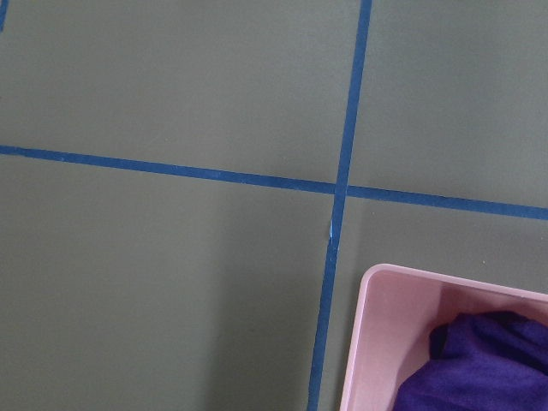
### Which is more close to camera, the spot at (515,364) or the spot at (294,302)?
the spot at (515,364)

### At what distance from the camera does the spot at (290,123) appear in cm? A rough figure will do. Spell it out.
thirty-eight centimetres

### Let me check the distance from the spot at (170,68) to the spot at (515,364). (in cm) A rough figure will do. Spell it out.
thirty-nine centimetres

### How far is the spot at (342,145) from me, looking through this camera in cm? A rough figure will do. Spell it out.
thirty-seven centimetres

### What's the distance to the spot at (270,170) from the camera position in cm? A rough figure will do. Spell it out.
thirty-seven centimetres

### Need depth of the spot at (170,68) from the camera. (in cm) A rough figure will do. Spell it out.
forty centimetres

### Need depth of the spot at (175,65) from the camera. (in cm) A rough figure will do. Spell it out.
forty centimetres

